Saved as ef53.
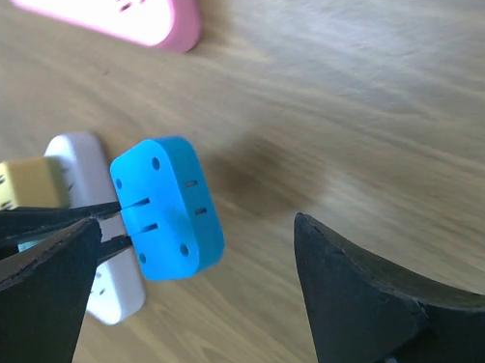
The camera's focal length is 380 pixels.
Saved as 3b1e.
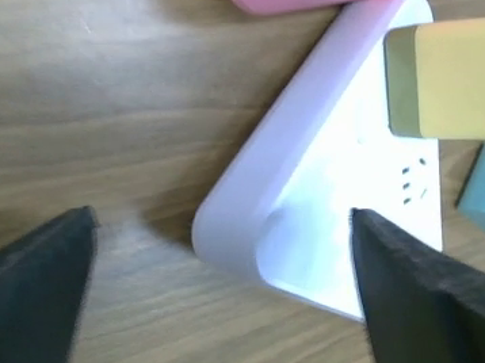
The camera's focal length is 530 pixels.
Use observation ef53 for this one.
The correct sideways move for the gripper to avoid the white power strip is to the right.
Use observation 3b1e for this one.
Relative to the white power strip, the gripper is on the left.
